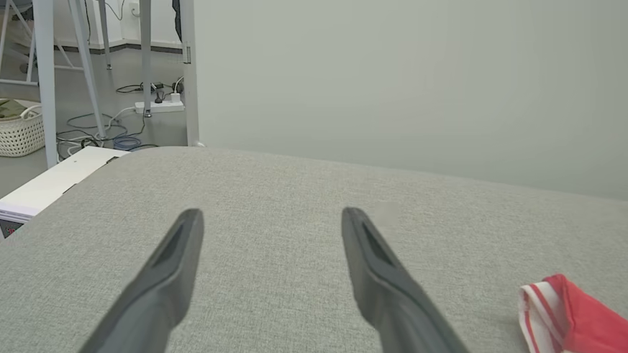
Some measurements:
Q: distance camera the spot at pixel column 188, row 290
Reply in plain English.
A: Somewhere near 8.1 cm.
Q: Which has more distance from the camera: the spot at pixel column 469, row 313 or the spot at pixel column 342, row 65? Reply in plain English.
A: The spot at pixel column 342, row 65 is further away.
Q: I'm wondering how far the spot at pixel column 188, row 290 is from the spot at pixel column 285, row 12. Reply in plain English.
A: Estimated: 67.2 cm.
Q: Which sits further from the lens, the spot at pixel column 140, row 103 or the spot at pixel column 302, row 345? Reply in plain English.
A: The spot at pixel column 140, row 103 lies farther out.
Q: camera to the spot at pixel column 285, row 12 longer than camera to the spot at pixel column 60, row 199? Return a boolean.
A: True
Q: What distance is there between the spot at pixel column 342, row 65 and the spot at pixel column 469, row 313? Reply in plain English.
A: Straight line: 52.4 cm.
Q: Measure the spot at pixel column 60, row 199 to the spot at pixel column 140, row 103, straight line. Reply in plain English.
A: roughly 148.6 cm
